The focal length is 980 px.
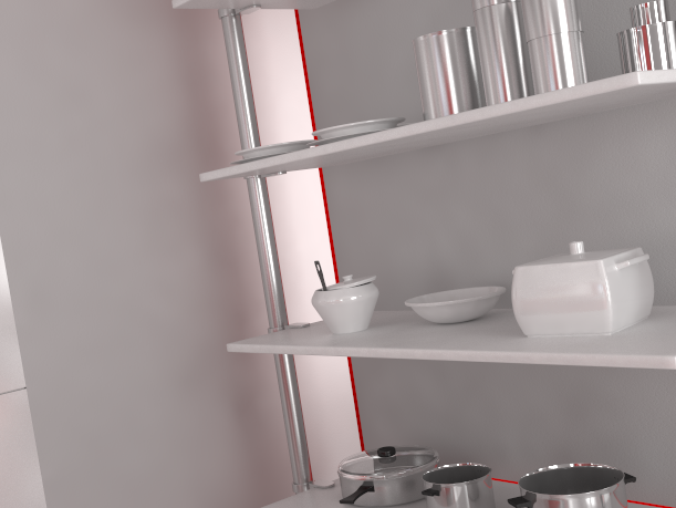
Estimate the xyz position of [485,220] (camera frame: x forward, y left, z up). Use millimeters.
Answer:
(2832, -421, 95)

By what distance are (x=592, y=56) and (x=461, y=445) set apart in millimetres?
1244

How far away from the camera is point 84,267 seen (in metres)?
3.20

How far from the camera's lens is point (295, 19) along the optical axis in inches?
150

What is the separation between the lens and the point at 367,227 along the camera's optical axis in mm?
3222

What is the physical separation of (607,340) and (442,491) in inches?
28.1

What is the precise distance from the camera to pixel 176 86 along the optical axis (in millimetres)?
3461

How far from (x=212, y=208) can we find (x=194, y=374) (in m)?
0.60

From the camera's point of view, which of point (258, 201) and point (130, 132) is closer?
point (258, 201)

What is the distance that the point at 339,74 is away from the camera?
3218 millimetres

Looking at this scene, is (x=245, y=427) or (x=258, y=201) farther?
(x=245, y=427)

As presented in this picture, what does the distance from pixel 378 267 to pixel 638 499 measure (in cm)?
109

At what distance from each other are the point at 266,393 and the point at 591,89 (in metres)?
2.12

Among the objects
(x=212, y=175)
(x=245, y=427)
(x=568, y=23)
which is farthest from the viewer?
(x=245, y=427)

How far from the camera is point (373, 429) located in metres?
3.35

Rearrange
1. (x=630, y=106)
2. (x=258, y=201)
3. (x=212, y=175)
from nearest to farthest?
(x=630, y=106) → (x=212, y=175) → (x=258, y=201)

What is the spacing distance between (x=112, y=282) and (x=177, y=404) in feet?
1.60

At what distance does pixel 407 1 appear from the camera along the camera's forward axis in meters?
2.94

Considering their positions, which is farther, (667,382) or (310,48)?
(310,48)

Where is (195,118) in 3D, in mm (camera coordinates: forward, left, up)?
(3500, 511, 482)

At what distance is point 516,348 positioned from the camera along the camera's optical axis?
209cm

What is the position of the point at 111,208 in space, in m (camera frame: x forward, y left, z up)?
(3.27, 0.76, 0.15)

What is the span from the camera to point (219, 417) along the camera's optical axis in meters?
3.49
